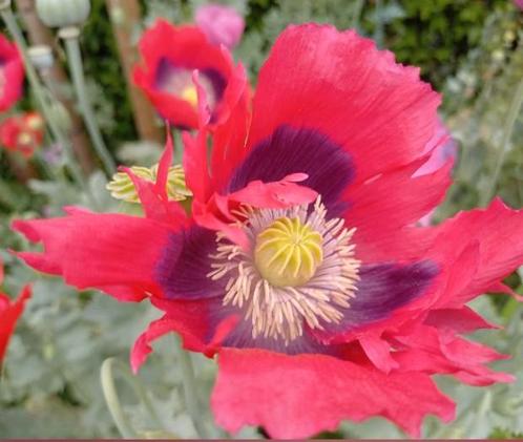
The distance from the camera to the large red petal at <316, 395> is 27 cm.
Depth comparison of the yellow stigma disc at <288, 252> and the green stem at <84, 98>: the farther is the green stem.
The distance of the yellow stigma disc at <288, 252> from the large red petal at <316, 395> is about 6 cm.
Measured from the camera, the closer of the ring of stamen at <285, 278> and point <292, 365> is point <292, 365>.
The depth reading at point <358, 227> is 34 cm.
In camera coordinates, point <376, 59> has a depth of 31 cm.
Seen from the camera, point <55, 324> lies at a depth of 51 cm.
